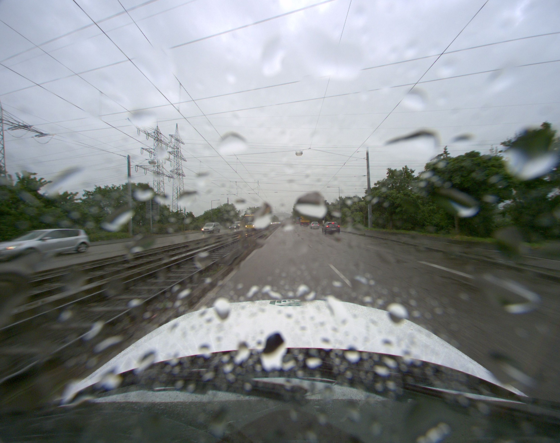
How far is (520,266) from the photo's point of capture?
601 cm

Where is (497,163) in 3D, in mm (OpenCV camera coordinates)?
(11695, -3059, 11485)

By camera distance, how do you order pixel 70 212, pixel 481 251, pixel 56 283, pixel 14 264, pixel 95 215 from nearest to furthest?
1. pixel 56 283
2. pixel 481 251
3. pixel 14 264
4. pixel 70 212
5. pixel 95 215

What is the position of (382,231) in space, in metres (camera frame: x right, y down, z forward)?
(11.00, 1.19, 23.48)

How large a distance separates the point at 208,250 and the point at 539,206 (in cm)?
2182

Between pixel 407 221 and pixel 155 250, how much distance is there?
31776mm

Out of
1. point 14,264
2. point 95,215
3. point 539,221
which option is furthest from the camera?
point 95,215

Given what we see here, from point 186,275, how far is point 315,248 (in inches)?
267

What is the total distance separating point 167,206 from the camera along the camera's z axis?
49.1 meters

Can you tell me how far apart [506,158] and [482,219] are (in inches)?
178

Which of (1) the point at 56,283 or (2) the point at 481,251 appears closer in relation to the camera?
(1) the point at 56,283

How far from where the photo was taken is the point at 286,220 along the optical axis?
50.3 metres

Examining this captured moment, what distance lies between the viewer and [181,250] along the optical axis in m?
13.3

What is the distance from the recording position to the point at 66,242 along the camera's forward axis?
12.7m

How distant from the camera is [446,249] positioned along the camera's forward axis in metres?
9.52

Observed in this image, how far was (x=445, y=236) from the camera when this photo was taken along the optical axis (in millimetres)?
14232

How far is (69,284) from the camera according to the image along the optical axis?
6410mm

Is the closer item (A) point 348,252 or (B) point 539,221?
(A) point 348,252

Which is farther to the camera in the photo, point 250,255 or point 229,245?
point 229,245

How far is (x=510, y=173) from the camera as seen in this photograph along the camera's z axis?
34.8 feet

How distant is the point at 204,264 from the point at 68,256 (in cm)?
998

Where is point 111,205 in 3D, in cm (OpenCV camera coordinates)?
(-2900, -245, 3527)

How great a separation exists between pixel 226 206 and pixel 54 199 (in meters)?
50.7
